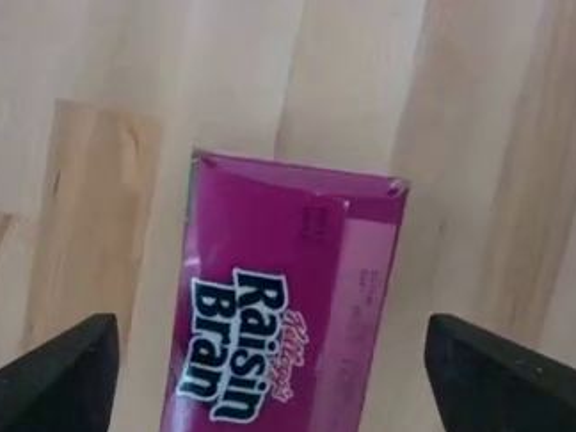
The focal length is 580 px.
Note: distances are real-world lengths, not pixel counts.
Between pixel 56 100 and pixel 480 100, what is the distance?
0.168 m

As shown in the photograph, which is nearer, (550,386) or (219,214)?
(550,386)

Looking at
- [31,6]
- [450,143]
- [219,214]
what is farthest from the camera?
[450,143]

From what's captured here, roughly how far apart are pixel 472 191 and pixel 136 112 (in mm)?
138

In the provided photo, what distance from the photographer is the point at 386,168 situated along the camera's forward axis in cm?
23.8

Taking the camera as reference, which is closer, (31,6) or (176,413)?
(176,413)

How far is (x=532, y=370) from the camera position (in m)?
0.084

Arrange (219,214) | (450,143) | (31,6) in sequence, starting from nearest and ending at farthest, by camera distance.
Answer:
(219,214) < (31,6) < (450,143)

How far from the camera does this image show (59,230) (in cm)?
22.4

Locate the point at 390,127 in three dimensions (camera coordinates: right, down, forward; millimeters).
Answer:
(40, -35, 236)

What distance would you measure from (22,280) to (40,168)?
4.7cm

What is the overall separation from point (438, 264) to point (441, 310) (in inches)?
0.78

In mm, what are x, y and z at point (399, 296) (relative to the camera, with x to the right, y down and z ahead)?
(45, 33, 244)

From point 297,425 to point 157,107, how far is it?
148mm

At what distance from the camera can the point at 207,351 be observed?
111 millimetres

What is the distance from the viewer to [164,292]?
0.232 m

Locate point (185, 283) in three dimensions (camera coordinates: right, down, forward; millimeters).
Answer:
(-20, 13, 110)

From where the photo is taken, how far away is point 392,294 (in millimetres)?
243

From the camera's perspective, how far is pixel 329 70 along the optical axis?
0.231 metres

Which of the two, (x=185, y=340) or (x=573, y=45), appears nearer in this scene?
(x=185, y=340)

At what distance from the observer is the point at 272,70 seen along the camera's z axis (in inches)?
8.98

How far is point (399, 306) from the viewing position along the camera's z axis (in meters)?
0.244
